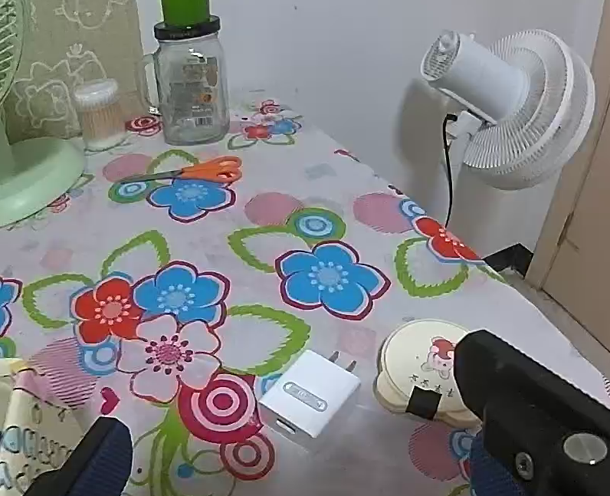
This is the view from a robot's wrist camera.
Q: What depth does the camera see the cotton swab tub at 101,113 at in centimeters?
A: around 49.9 centimeters
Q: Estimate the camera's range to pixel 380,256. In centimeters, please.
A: around 37.1 centimeters
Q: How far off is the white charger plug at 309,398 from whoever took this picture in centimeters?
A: around 24.1 centimeters
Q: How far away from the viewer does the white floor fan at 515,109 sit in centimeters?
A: around 66.7 centimeters
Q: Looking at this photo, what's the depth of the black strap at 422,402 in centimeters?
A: around 25.6 centimeters
